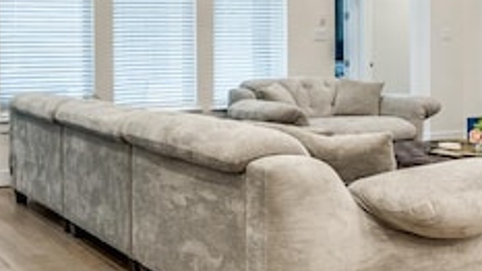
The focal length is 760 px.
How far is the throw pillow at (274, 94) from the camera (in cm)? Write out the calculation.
Edges: (250, 88), (293, 97)
Actual span ≈ 38.6 cm
Span in the image = √((293 - 250)² + (97 - 88)²) = 44 px
Depth = focal length × actual span / span in the image = 760 × 38.6 / 44 = 666.7 cm
